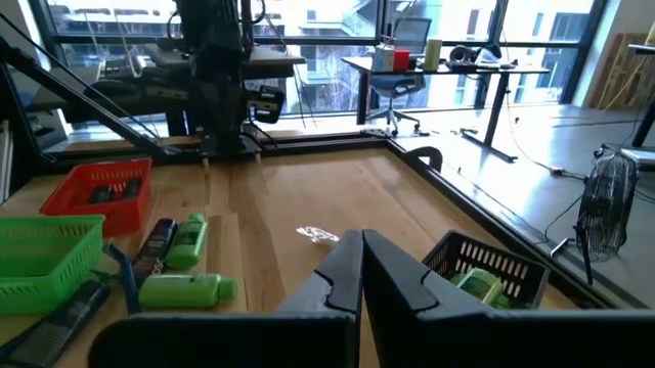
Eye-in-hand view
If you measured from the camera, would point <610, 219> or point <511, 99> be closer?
Point <610, 219>
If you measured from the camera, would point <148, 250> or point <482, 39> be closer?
Point <148, 250>
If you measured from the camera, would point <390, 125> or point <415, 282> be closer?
Point <415, 282>
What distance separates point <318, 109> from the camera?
12.3 feet
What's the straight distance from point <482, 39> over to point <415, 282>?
14.9 feet
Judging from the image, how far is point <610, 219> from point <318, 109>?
9.3 feet
